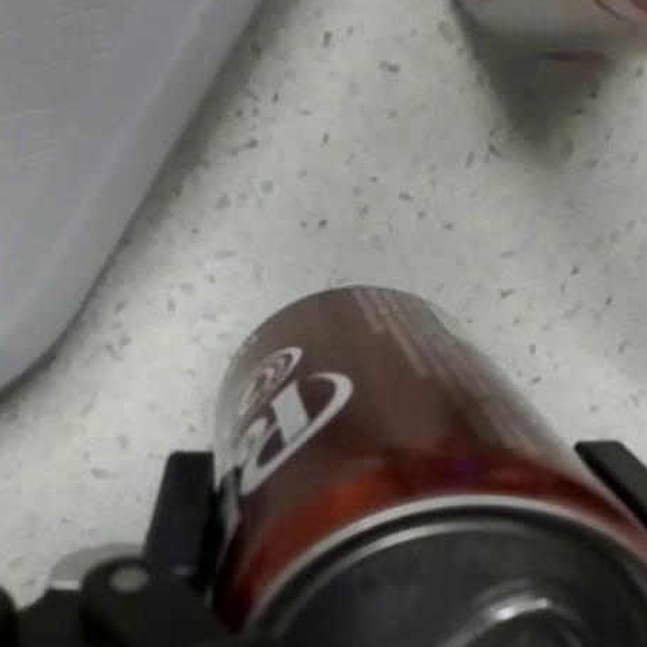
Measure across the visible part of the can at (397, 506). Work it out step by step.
Real size ≈ 5.4 cm
Edge pixels: (222, 502), (628, 512)
Size in pixels = sqrt((628 - 222)^2 + (512 - 502)^2) = 406 px
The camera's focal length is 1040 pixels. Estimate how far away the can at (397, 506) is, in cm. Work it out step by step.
Distance from the camera = focal length * real size / size in pixels = 1040 * 5.4 / 406 = 13.8 cm
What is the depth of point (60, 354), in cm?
23.5
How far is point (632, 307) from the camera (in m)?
0.241
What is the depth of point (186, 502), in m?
0.154
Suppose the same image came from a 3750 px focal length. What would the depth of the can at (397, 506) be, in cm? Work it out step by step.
Distance from the camera = focal length * real size / size in pixels = 3750 * 5.4 / 406 = 49.9 cm
